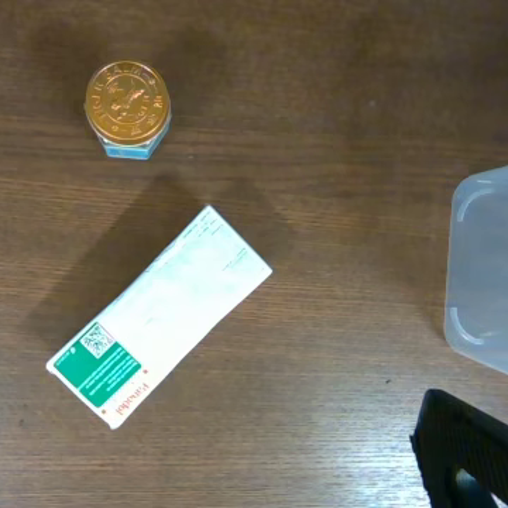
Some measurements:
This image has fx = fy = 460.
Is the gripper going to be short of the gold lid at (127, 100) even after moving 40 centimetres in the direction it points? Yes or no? no
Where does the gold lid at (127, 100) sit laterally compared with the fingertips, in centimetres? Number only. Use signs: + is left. 3.4
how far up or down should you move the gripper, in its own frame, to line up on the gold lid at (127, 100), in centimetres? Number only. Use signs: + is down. -4.3
